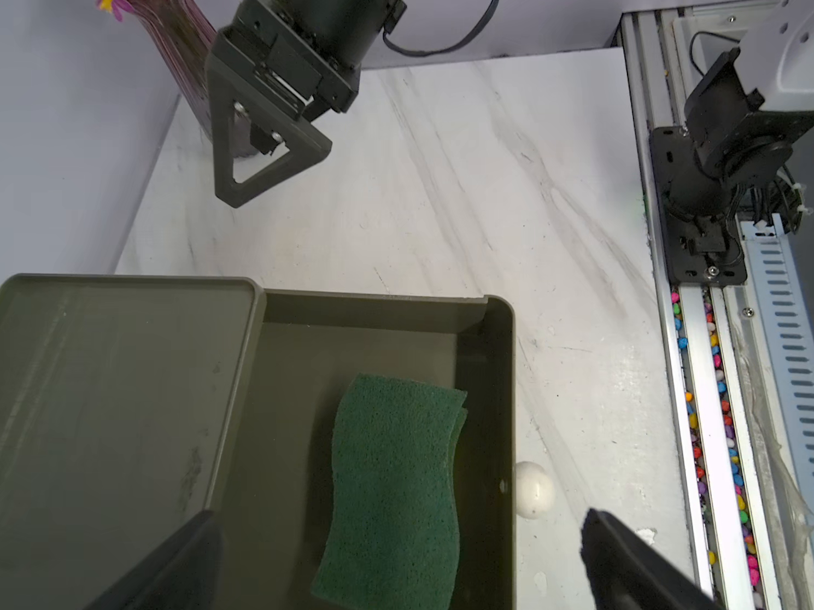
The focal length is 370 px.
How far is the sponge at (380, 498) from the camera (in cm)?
19.6
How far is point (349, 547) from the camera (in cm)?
19.0
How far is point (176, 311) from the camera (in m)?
0.234
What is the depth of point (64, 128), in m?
0.487
